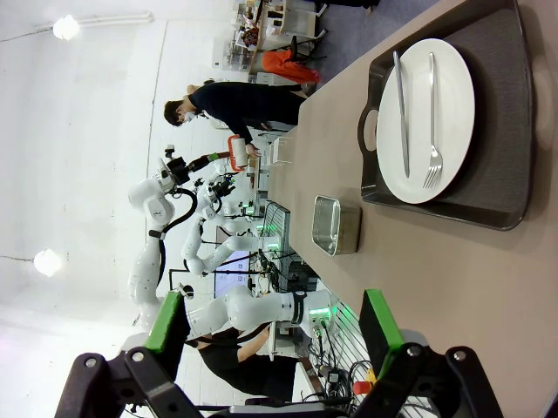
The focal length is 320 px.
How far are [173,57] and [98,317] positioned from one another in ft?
12.765

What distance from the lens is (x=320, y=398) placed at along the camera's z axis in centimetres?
108.0

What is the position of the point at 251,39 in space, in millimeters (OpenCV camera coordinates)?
(-377, -2339, 3742)

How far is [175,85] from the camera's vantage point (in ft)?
13.347

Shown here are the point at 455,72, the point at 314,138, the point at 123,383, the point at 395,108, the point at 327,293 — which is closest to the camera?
the point at 123,383

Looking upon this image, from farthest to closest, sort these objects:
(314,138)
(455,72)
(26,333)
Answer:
(26,333) > (314,138) > (455,72)

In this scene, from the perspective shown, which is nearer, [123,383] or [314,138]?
[123,383]

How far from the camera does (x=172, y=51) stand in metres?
3.981

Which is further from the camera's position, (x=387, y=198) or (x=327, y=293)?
(x=327, y=293)

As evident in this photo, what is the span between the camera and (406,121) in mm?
487

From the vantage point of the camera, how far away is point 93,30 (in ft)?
11.802

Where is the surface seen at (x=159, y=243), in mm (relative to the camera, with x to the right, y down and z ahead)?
(-428, 98, 1062)

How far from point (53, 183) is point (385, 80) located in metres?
4.761

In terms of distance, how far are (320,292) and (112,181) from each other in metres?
3.858

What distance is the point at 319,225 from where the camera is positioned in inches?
32.64

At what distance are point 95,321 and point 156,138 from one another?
274.0 centimetres

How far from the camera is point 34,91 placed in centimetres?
347.3

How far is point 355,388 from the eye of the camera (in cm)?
70.7

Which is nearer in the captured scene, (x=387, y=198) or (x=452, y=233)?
(x=452, y=233)

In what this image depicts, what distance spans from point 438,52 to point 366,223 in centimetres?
37.5

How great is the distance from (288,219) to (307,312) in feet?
3.806

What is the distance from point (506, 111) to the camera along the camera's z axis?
0.941 ft

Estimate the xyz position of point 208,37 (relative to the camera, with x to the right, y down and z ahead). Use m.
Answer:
(-1.048, -2.622, 4.072)
